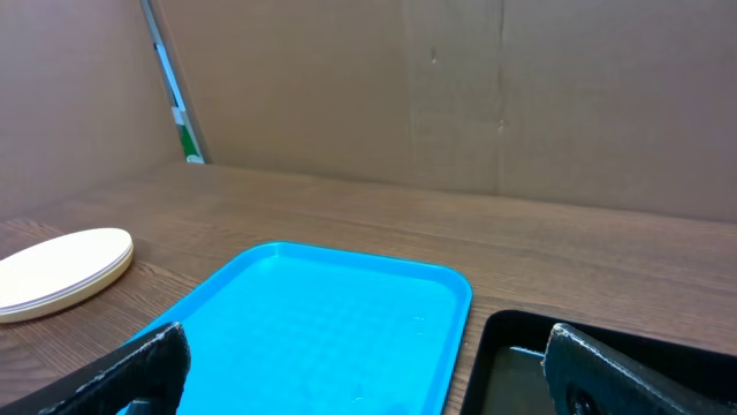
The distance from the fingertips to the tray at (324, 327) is 29.1 cm.
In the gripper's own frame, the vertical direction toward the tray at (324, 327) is down.
